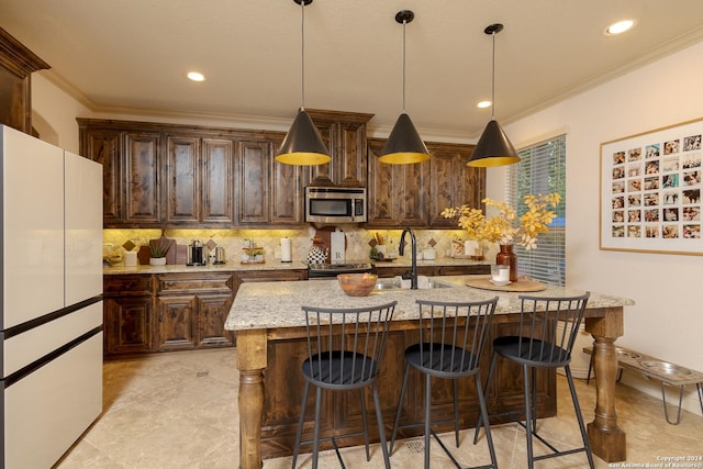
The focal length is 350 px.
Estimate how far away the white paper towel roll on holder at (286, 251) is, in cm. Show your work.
Edge pixels: (286, 237), (286, 262)
Physical span ≈ 32.5 cm
Apparent span = 262 − 237 = 25 px
Distance = focal length × physical span ÷ apparent span = 350 × 32.5 ÷ 25 = 455.0 cm
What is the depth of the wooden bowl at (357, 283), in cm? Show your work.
Edge pixels: (337, 281), (377, 279)
Physical span ≈ 23.7 cm
Apparent span = √((377 − 337)² + (281 − 279)²) = 40 px
Distance = focal length × physical span ÷ apparent span = 350 × 23.7 ÷ 40 = 207.4 cm
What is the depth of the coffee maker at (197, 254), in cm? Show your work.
Edge pixels: (196, 239), (196, 266)
Physical span ≈ 31.7 cm
Apparent span = 266 − 239 = 27 px
Distance = focal length × physical span ÷ apparent span = 350 × 31.7 ÷ 27 = 410.9 cm
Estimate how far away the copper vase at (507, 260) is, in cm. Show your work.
Edge pixels: (511, 244), (512, 282)
Physical span ≈ 27.7 cm
Apparent span = √((512 − 511)² + (282 − 244)²) = 38 px
Distance = focal length × physical span ÷ apparent span = 350 × 27.7 ÷ 38 = 255.1 cm
